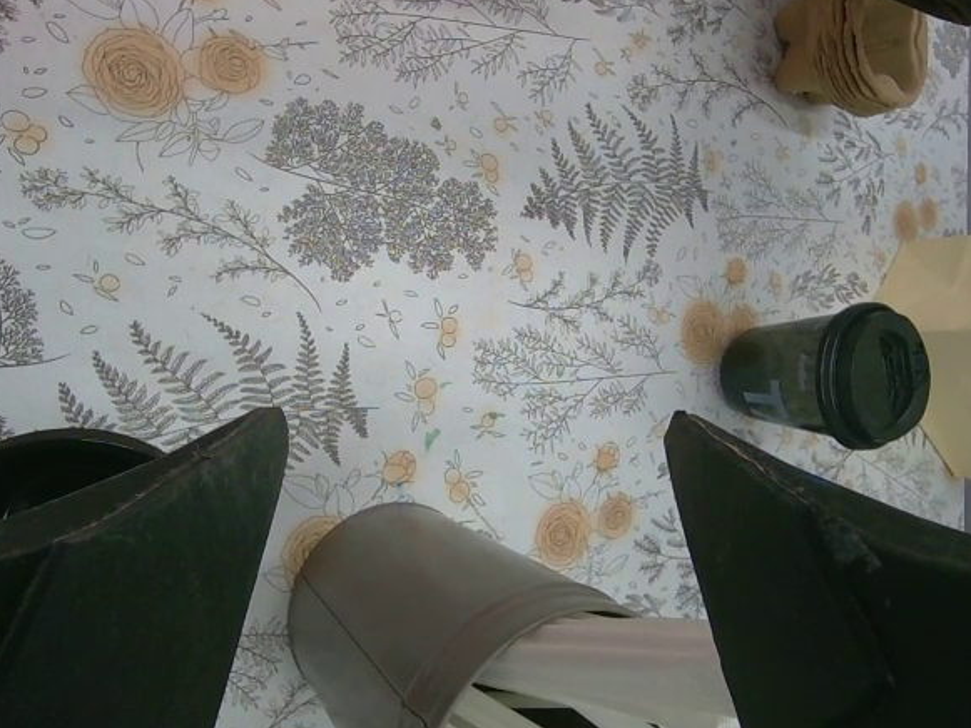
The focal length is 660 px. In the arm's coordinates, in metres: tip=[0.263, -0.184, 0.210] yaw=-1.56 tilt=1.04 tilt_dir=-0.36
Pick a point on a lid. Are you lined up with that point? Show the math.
Lid: at (873, 358)
Where the gripper would land if lowered straight down: (268, 404)
Offset right in the picture ≈ 0.317 m
Offset up in the picture ≈ 0.028 m
Picture right, in the arm's axes = (cos(yaw), sin(yaw)) = (cos(-1.56), sin(-1.56)) = (0.011, -1.000)
Picture up, in the arm's axes = (-sin(yaw), cos(yaw)) = (1.000, 0.011)
Move = offset right · picture right + offset up · picture up = 0.317 · (0.011, -1.000) + 0.028 · (1.000, 0.011) = (0.031, -0.317) m
Target = tip + move = (0.263, -0.184) + (0.031, -0.317) = (0.294, -0.501) m
Distance to move = √(0.031² + (-0.317)²) = 0.319 m
Lined up (within 0.02 m)? 0.319 ≥ 0.02, so no
